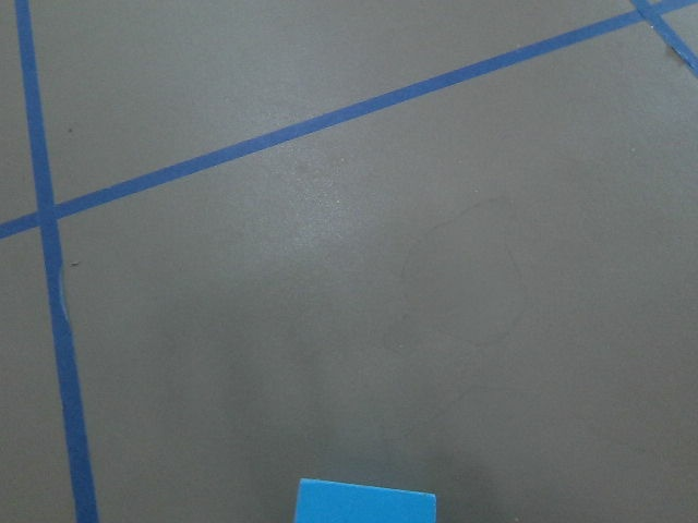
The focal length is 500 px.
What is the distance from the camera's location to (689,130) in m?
0.30

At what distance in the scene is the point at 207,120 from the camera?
0.32 m

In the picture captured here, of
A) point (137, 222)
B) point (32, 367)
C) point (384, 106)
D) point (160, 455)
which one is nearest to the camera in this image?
point (160, 455)

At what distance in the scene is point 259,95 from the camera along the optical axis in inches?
12.67

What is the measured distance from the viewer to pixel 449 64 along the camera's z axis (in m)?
0.33

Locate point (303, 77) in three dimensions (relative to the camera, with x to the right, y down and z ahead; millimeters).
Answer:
(-30, -118, 326)

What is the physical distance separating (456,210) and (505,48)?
12.7 cm

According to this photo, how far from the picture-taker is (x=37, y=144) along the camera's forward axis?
31.4 cm

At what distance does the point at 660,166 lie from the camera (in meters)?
0.29

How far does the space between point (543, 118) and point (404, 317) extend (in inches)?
6.04

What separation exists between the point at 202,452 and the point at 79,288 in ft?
0.38

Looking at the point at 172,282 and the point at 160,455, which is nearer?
the point at 160,455

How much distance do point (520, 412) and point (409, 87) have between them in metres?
0.20

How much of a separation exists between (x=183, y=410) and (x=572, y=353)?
192 millimetres

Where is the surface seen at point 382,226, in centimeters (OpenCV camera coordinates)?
(1.8, -1.9, 28.0)

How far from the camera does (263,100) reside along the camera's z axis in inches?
12.60

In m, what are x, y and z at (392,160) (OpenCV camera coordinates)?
(0.025, -0.059, 0.297)

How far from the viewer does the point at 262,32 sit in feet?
1.13

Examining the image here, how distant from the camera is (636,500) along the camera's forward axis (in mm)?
220

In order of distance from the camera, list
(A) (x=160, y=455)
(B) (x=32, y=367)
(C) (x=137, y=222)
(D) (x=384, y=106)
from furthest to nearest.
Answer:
(D) (x=384, y=106) > (C) (x=137, y=222) > (B) (x=32, y=367) > (A) (x=160, y=455)

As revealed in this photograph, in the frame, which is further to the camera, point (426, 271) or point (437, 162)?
point (437, 162)

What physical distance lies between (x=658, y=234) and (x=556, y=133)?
81mm

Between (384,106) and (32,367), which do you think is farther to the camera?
(384,106)
